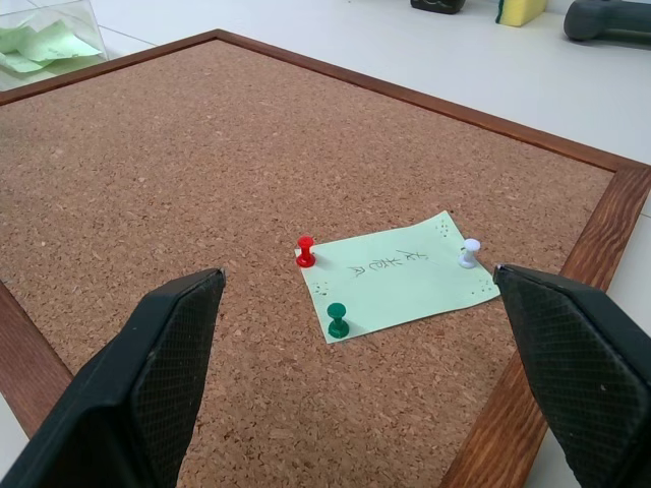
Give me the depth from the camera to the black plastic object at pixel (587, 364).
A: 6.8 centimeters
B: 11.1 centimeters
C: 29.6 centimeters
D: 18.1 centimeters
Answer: A
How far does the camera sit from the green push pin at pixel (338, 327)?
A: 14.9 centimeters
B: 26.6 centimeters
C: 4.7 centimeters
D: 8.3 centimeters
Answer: A
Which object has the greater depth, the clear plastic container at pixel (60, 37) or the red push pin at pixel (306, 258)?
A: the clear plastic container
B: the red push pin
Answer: A
